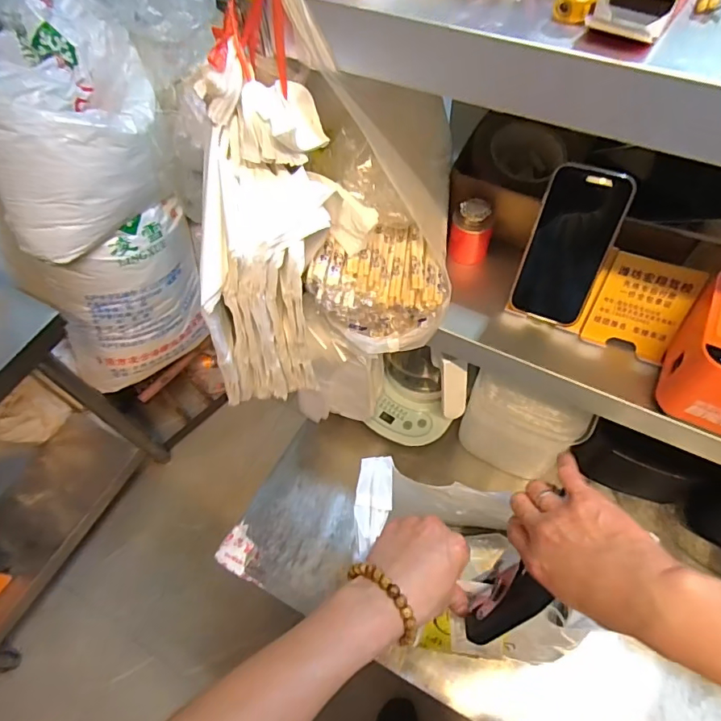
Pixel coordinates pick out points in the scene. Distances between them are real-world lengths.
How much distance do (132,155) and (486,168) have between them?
29.50 inches

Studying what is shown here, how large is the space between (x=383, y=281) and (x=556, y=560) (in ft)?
0.89

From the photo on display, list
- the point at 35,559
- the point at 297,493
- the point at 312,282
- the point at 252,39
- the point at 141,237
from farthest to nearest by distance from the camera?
the point at 35,559, the point at 141,237, the point at 297,493, the point at 312,282, the point at 252,39

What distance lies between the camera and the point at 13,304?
1011 mm

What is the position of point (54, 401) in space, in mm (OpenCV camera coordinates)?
(-871, 116, 1370)

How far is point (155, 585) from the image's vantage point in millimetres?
1552

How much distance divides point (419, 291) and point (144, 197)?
2.627 ft

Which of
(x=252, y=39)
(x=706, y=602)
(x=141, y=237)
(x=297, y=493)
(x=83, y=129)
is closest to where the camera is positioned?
(x=706, y=602)

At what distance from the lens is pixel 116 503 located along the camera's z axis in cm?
151.0

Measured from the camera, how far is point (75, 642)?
4.625 feet

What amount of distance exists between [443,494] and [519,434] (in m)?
0.16

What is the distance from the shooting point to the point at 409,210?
0.43 metres

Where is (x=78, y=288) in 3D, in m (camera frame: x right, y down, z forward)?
(-0.638, -0.163, 1.090)

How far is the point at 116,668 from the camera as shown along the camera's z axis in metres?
1.45

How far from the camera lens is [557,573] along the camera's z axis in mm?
354

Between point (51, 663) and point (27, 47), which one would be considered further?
point (51, 663)

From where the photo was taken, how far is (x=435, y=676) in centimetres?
60.3

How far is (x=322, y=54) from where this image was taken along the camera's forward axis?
1.070 feet

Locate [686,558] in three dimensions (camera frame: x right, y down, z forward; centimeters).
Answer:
(43.4, 26.3, 64.0)

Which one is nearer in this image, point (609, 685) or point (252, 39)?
point (252, 39)

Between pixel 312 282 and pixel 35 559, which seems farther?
pixel 35 559

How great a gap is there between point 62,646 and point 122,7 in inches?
64.10

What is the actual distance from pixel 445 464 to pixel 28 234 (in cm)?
94.0
